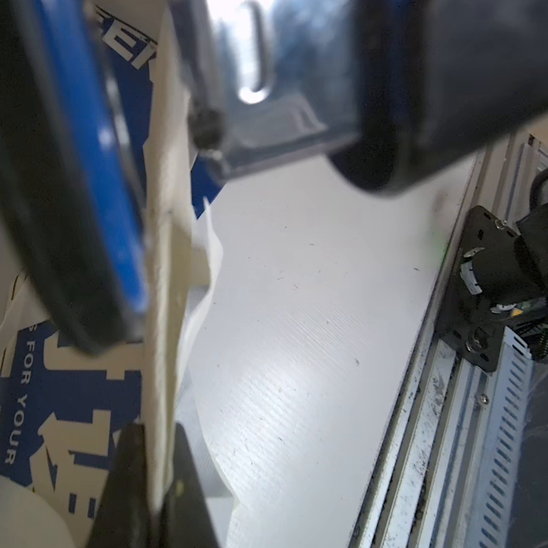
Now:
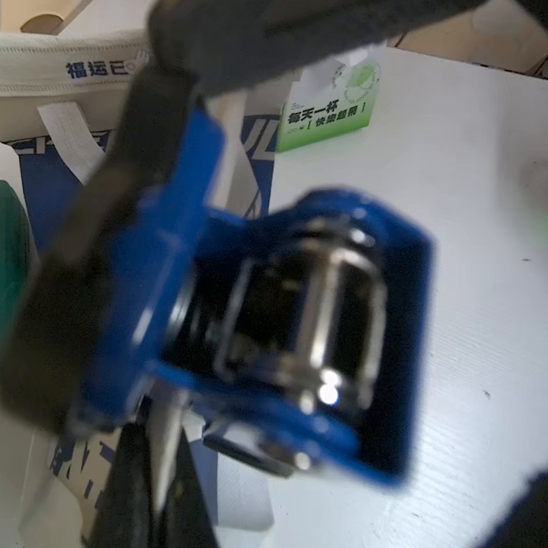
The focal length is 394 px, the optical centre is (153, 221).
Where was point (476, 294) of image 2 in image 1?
[372, 284]
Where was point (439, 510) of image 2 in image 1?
[295, 438]
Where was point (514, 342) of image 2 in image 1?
[386, 329]
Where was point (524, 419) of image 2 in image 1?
[374, 386]
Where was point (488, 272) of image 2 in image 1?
[386, 270]
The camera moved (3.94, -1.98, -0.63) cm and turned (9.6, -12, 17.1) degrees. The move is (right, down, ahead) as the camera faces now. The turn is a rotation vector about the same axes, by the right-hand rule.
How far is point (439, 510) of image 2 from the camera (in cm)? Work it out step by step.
Match in image 1: (295, 438)
Lens distortion: small, but non-square pixels can throw off triangulation
Depth by eye ≈ 28.5 cm
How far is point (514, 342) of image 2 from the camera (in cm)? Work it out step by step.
Match in image 1: (386, 329)
Lens distortion: small, but non-square pixels can throw off triangulation
Depth by eye ≈ 34.1 cm
